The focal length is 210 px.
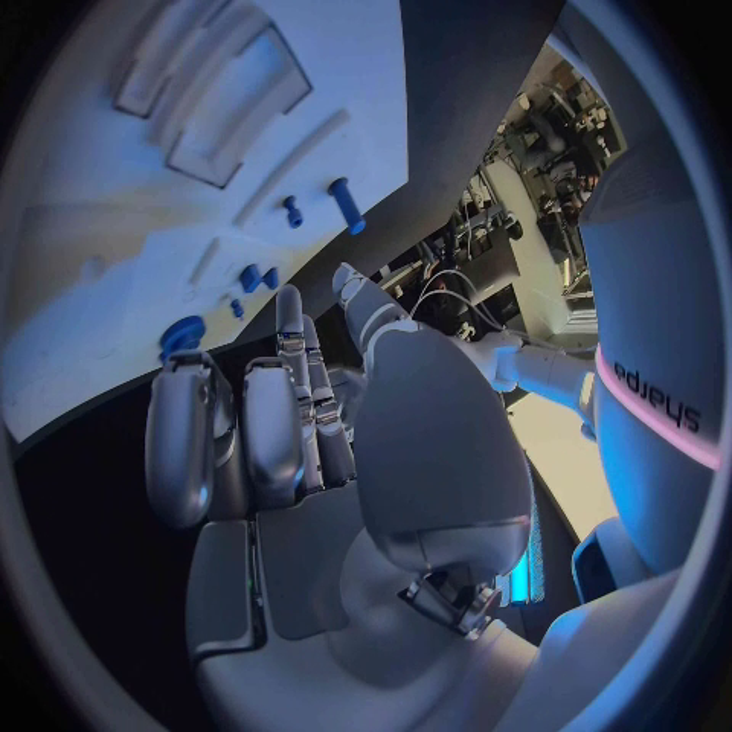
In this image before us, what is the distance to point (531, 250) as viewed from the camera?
2.151 m

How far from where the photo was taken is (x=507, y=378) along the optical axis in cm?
42.9

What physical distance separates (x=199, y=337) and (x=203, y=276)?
0.084m

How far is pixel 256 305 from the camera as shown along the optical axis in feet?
1.002

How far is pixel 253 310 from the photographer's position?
12.36 inches

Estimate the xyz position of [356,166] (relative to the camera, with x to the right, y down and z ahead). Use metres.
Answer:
(-0.004, -0.146, 0.155)

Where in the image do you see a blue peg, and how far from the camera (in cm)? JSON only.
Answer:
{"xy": [348, 203], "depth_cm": 15.8}

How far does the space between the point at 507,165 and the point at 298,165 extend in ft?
11.411

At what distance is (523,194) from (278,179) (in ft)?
11.579

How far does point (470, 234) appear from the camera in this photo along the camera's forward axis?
1.251 metres

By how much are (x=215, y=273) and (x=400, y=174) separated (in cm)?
22.8

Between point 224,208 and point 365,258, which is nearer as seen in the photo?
point 224,208

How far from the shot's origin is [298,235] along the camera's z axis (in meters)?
0.202

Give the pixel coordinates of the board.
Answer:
(139, 229)

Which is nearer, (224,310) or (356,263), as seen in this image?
(224,310)

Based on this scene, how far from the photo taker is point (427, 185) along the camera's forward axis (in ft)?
0.913

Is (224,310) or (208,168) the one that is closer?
(208,168)

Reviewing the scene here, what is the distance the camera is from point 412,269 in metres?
1.634

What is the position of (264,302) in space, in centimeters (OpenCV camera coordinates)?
(-16.3, -8.5, 32.1)
